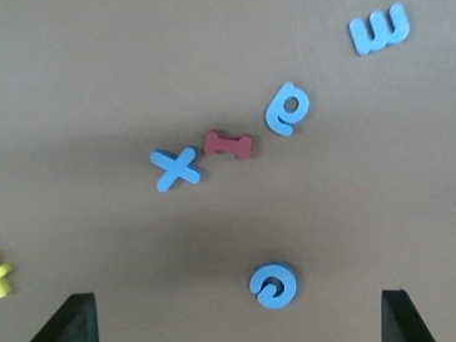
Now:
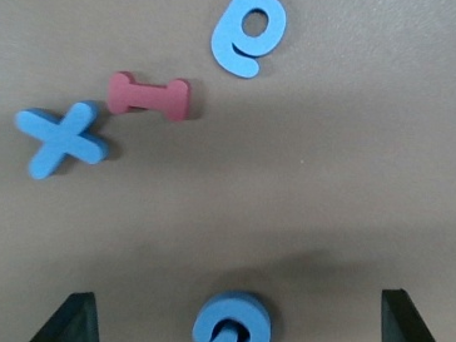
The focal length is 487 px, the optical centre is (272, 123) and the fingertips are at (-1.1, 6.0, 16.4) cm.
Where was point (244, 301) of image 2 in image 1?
[281, 266]
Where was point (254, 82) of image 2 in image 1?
[290, 138]
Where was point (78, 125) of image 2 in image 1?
[186, 161]
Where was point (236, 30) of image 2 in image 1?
[280, 109]
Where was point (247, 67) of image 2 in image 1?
[286, 129]
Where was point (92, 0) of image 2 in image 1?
[194, 87]
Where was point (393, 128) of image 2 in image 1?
[371, 166]
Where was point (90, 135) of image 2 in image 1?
[193, 167]
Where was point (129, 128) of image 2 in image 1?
[215, 162]
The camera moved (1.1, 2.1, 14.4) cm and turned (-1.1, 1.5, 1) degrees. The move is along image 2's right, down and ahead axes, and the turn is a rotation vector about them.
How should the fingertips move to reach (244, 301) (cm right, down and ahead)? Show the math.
Same point in image 1: (281, 266)
Lens distortion: small
Without the rotation = (281, 266) rotated by (1.1, -1.5, -1) degrees = (271, 256)
Shift in y = 256 - 301 = -45 px
Pixels from centre = 256 - 123 = 133 px
Depth = (focal length · move down - pixels from centre · move ahead) / shift = (487 · 2.1 - 133 · 14.4) / (-45) = (1022.7 - 1915.2) / (-45) = -892.5 / (-45) = 19.8 cm
Right of the camera = (x - centre x) · depth / focal length = (244 - 272) · 19.8 / 487 = -1.1 cm
Down from the camera = (y - centre y) · depth / focal length = (301 - 123) · 19.8 / 487 = 7.2 cm
From the fingertips = (right, down, depth) - fingertips = (-1.1, 7.2, 19.8) - (-1.1, 6.0, 16.4) = (0.0, 1.2, 3.4) cm
If I closed now, would that point be between the fingertips? no
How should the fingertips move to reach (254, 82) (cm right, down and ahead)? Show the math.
Same point in image 1: (290, 138)
Lens distortion: small
Without the rotation = (290, 138) rotated by (1.1, -1.5, -1) degrees = (277, 128)
Shift in y = 128 - 82 = 46 px
Pixels from centre = 128 - 123 = 5 px
Depth = (focal length · move down - pixels from centre · move ahead) / shift = (487 · 2.1 - 5 · 14.4) / 46 = (1022.7 - 72) / 46 = 950.7 / 46 = 20.7 cm
Right of the camera = (x - centre x) · depth / focal length = (254 - 272) · 20.7 / 487 = -0.8 cm
Down from the camera = (y - centre y) · depth / focal length = (82 - 123) · 20.7 / 487 = -1.7 cm
From the fingertips = (right, down, depth) - fingertips = (-0.8, -1.7, 20.7) - (-1.1, 6.0, 16.4) = (0.3, -7.7, 4.3) cm
If I closed now, would that point be between the fingertips? no
